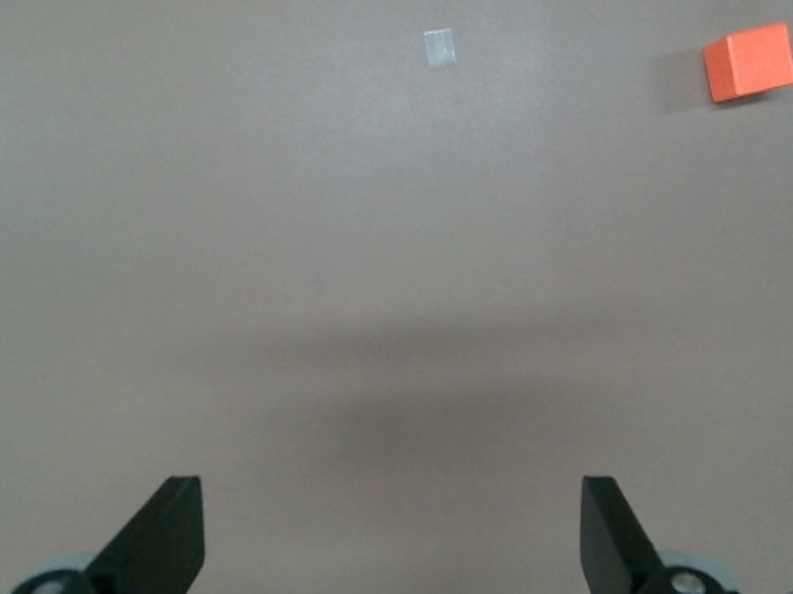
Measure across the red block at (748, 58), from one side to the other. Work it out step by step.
Actual size ≈ 5.0 cm
Opposite edges: (742, 32), (756, 92)
Size in the image = √((756 − 742)² + (92 − 32)²) = 62 px
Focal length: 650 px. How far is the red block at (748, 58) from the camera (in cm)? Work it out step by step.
Distance = focal length × actual size / size in the image = 650 × 5.0 / 62 = 52.4 cm
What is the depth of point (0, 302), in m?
0.580
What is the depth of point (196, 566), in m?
0.149
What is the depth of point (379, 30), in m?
0.558
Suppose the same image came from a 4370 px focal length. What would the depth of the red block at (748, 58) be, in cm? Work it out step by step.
Distance = focal length × actual size / size in the image = 4370 × 5.0 / 62 = 352.4 cm
